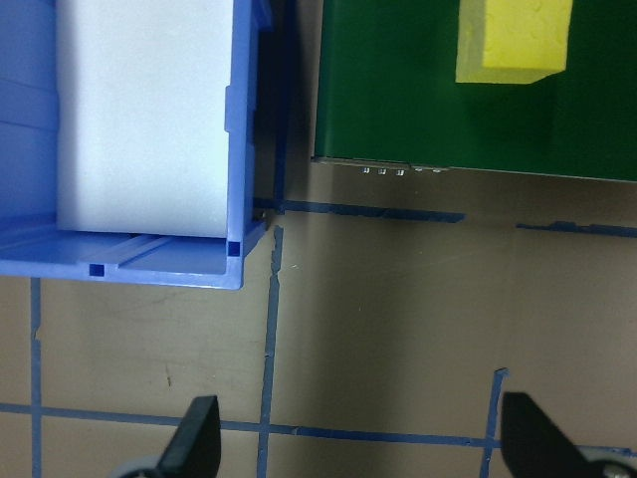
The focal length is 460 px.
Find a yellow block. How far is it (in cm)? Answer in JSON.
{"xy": [512, 40], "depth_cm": 30.3}
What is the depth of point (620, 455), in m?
0.49
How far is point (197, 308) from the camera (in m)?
0.47
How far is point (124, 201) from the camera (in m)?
0.42
